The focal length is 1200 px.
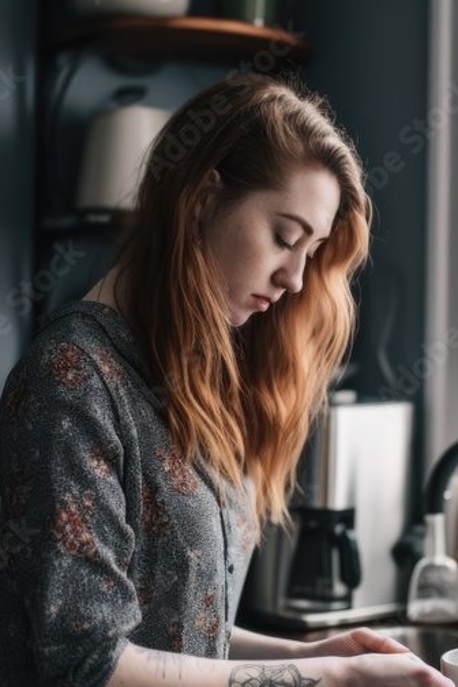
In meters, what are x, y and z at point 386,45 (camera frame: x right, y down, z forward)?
(0.30, -0.57, 2.32)

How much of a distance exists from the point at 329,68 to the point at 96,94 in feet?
1.57

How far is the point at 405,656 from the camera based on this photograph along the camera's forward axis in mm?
1229

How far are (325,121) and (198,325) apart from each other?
30 cm

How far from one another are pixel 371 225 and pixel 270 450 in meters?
0.98

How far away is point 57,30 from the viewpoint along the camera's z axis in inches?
95.5

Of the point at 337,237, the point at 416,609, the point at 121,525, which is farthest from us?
the point at 416,609

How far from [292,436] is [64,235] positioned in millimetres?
1072

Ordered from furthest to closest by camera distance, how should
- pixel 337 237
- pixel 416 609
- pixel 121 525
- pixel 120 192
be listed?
1. pixel 120 192
2. pixel 416 609
3. pixel 337 237
4. pixel 121 525

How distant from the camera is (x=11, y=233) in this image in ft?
7.79

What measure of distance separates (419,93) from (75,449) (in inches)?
52.8

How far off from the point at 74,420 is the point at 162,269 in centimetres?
22

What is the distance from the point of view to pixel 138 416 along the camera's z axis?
1196mm

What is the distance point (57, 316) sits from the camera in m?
1.21

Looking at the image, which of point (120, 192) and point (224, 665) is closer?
point (224, 665)

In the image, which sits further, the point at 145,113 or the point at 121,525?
the point at 145,113

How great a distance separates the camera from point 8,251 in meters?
2.37

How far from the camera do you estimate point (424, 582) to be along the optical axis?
1961 mm

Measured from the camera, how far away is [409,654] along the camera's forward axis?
1.25 m

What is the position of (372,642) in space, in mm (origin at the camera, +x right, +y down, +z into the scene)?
(163, 339, 1343)

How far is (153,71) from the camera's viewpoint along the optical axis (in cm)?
252

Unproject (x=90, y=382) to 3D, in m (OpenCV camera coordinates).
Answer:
(-0.13, 0.04, 1.14)
